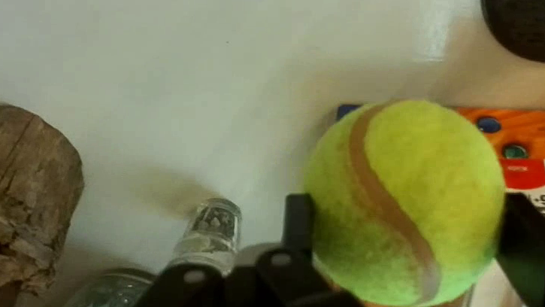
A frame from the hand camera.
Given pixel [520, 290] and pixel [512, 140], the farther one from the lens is pixel [512, 140].
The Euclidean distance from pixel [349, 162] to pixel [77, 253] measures 40.7 cm.
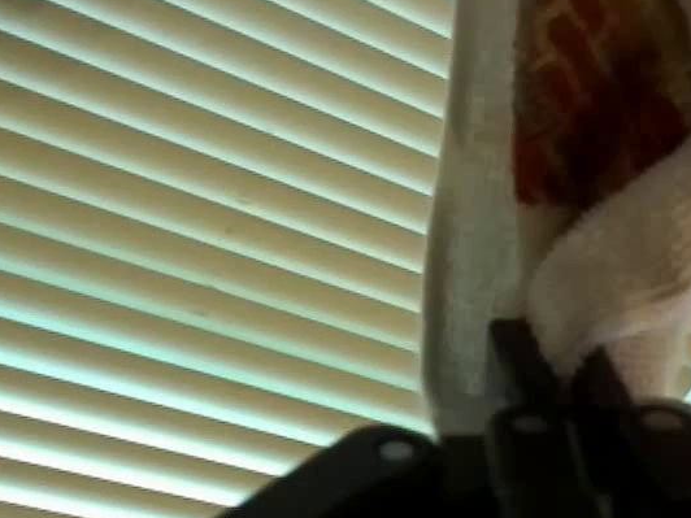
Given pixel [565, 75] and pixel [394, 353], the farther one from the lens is pixel [394, 353].
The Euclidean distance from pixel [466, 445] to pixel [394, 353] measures 36.4 cm.
